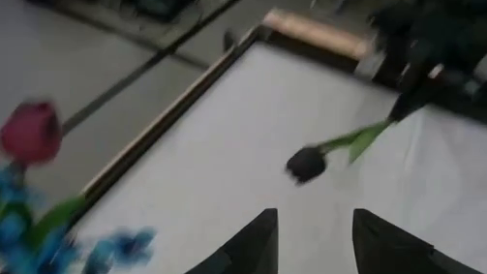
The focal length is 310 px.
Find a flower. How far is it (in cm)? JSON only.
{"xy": [31, 132], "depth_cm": 20.7}
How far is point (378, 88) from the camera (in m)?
0.788
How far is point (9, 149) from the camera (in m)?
0.204
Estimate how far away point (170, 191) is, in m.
0.546
